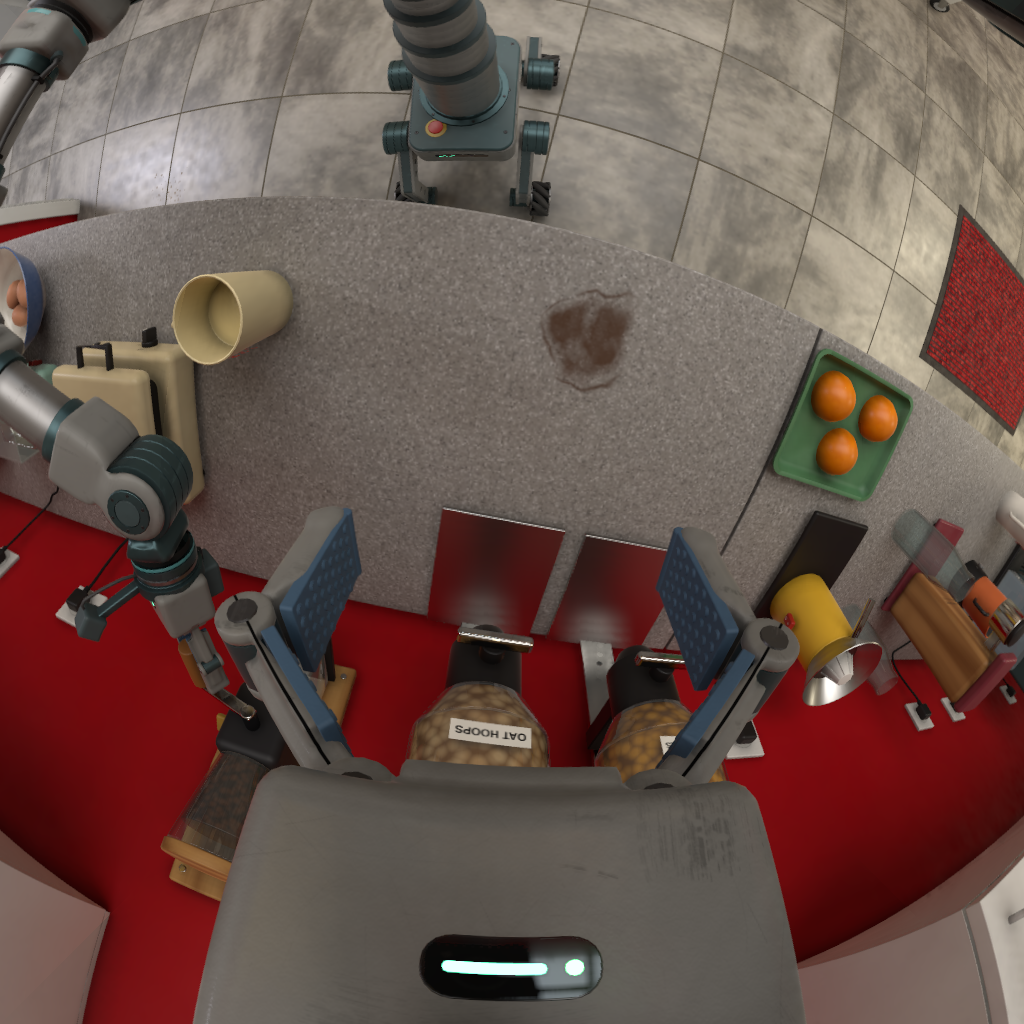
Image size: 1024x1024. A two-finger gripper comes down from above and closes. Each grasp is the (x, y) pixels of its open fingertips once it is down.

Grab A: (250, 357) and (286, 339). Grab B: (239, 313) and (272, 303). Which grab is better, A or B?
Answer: B

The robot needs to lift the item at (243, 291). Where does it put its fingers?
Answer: [[235, 304], [252, 263]]

